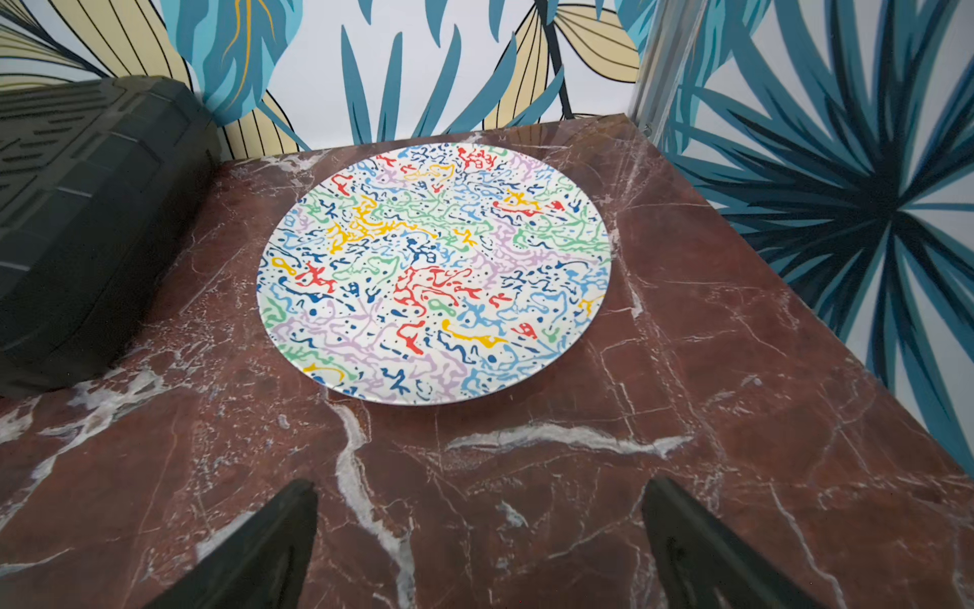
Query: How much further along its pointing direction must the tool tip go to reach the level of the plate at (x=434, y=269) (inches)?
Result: 7.0 in ahead.
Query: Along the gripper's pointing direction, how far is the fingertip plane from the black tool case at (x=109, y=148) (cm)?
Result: Estimated 19.1 cm.
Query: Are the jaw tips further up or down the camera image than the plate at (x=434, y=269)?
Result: In the camera image, the jaw tips appear further down.
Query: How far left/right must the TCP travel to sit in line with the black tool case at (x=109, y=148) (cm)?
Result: Estimate: 25.9 cm to the left.
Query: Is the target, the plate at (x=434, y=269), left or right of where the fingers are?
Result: Going by the photo, left.
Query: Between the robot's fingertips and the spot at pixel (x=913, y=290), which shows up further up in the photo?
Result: In the photo, the spot at pixel (x=913, y=290) appears further up.
